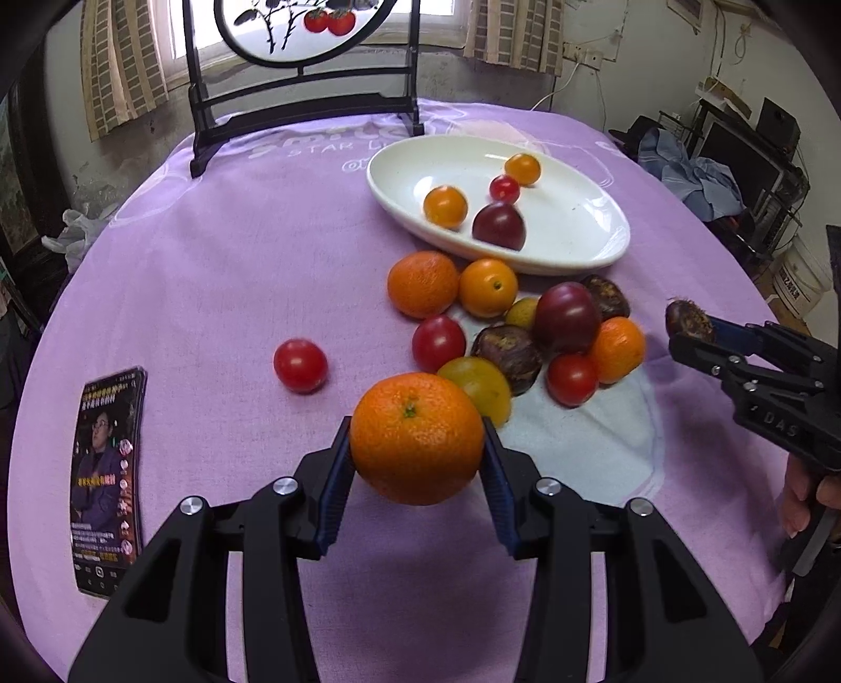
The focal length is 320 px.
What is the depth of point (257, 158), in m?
0.346
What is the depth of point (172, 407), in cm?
15.7
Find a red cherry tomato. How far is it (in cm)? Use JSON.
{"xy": [505, 189], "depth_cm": 26.8}
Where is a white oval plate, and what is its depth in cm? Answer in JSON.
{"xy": [567, 231], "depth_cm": 27.3}
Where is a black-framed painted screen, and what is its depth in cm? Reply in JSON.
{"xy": [305, 79], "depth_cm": 33.9}
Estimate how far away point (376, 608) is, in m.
0.109
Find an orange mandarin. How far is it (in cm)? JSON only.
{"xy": [416, 437], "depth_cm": 8.9}
